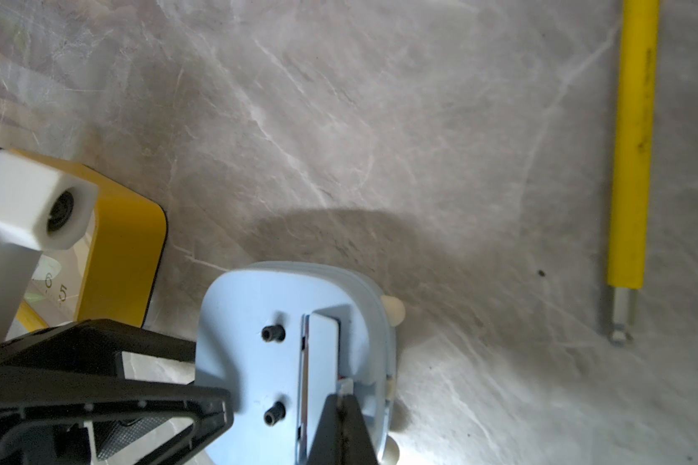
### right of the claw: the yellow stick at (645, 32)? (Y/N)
Y

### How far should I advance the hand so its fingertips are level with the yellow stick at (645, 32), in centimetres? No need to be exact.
6

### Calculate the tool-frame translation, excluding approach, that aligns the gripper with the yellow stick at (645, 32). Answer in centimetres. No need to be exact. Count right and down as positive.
11, -11

